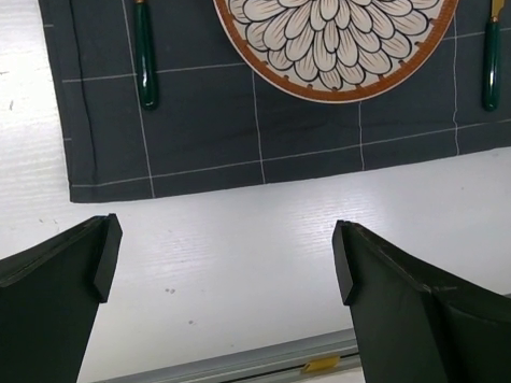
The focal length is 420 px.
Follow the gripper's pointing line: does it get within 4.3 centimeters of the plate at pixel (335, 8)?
no
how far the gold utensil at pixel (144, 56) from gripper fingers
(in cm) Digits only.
23
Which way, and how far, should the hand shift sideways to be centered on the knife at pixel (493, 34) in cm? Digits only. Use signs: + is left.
-24
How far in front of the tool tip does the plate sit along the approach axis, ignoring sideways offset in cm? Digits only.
25
